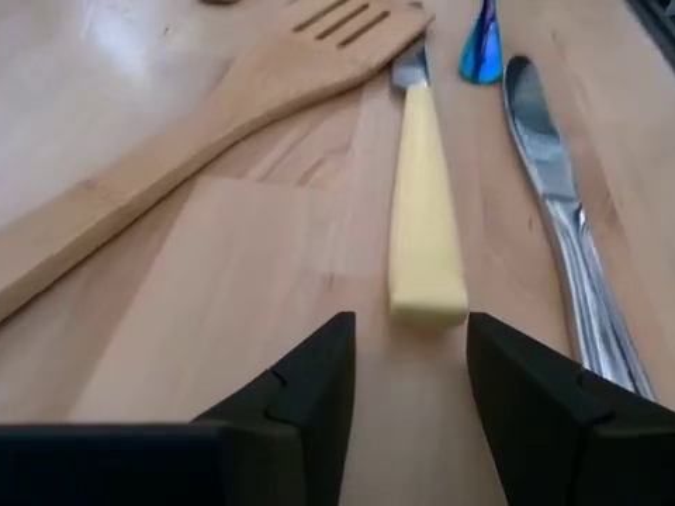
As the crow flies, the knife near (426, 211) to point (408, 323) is 3.6 centimeters.
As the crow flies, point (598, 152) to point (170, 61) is 17.7 centimeters.
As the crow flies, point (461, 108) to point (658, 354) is 11.5 centimeters.
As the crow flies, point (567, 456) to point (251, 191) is 11.4 centimeters.
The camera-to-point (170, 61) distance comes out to 19.8 centimeters.
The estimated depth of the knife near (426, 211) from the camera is 12.6 centimeters.
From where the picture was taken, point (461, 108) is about 18.1 centimeters away.
